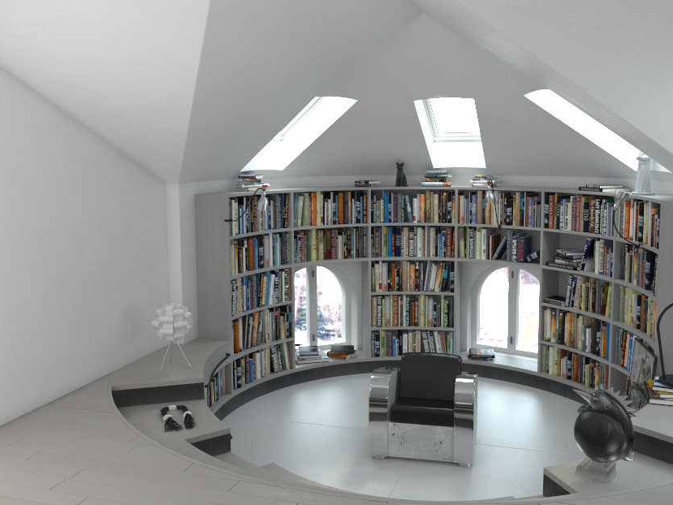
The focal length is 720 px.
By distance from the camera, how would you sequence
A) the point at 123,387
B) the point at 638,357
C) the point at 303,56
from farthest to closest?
the point at 638,357 > the point at 123,387 > the point at 303,56

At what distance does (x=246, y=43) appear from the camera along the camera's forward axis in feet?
14.1

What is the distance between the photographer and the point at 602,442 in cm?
415

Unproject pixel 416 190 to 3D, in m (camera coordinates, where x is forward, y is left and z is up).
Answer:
(8.06, -0.90, 0.70)

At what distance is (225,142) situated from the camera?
238 inches

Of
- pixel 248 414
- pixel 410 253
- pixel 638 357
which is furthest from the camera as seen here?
pixel 410 253

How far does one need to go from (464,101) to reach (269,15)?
55.7 ft

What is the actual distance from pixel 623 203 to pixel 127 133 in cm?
424

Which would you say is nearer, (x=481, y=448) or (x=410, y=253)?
(x=481, y=448)

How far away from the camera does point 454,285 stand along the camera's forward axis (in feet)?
25.8

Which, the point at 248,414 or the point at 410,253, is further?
the point at 410,253

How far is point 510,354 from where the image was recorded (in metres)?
8.08

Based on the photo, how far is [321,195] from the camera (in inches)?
300

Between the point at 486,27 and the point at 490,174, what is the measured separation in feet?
13.0

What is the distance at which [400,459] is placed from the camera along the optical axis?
580 cm

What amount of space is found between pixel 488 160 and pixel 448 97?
3.73ft

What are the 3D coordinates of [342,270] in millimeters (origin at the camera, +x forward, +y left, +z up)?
(8138, -73, -204)

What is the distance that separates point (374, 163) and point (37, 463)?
4.77m

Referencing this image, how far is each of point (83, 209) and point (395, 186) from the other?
3.53m

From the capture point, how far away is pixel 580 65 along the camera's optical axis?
372 centimetres

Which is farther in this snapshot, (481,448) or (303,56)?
(481,448)

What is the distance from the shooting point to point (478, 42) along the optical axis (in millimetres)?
5384

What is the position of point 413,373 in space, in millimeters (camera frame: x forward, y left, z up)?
(6140, -653, -1019)
